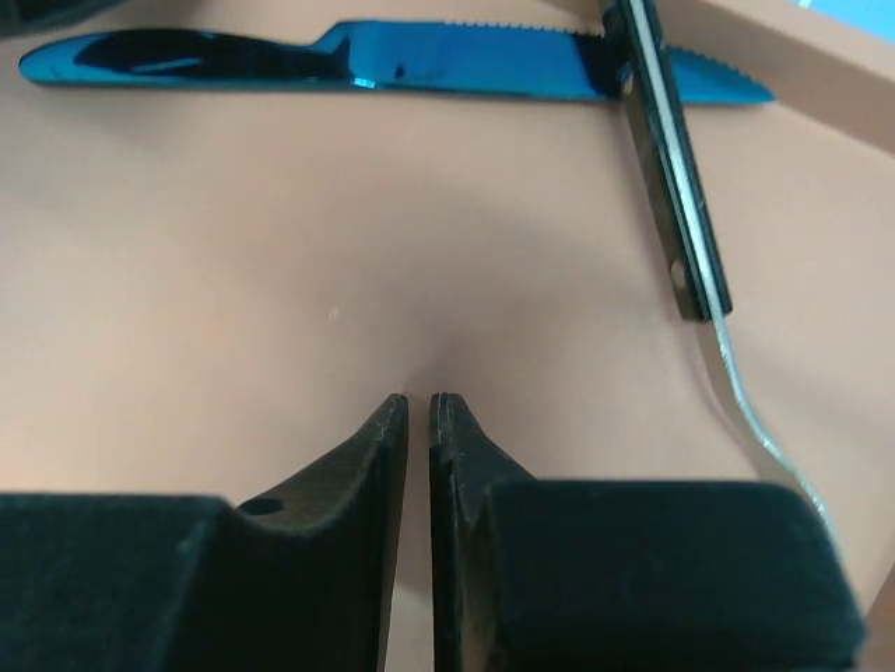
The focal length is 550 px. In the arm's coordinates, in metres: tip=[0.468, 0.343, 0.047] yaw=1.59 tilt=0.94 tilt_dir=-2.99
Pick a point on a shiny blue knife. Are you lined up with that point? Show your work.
Shiny blue knife: at (467, 59)
Spot straight below the gripper: (422, 401)
Offset right in the image ≈ 0.014 m
Offset up in the image ≈ 0.094 m
Image right, in the arm's axes = (cos(yaw), sin(yaw)) = (cos(1.59), sin(1.59)) = (-0.019, 1.000)
Image up, in the arm's axes = (-sin(yaw), cos(yaw)) = (-1.000, -0.019)
Move = offset right × image right + offset up × image up = 0.014 × (-0.019, 1.000) + 0.094 × (-1.000, -0.019) = (-0.094, 0.012) m
Target = tip + move = (0.468, 0.343) + (-0.094, 0.012) = (0.374, 0.355) m
Length of the move = √((-0.094)² + 0.012²) = 0.095 m
Lined up (within 0.02 m)? 0.095 ≥ 0.02, so no
